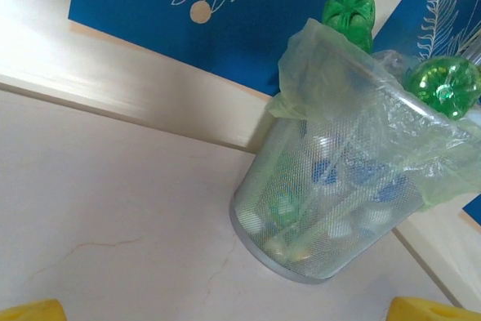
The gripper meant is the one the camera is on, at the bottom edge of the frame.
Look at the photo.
Query: What's the approach distance from the fingertips to the green bottle located at [445, 82] (centimeters)? A rough figure will do. Say it as you would aloud.
Result: twenty-four centimetres
Query: left/right distance from the fingertips to the green bottle located at [445, 82]
Use centimeters. A rough figure will do. Say it as you would aloud.
Result: right by twenty centimetres
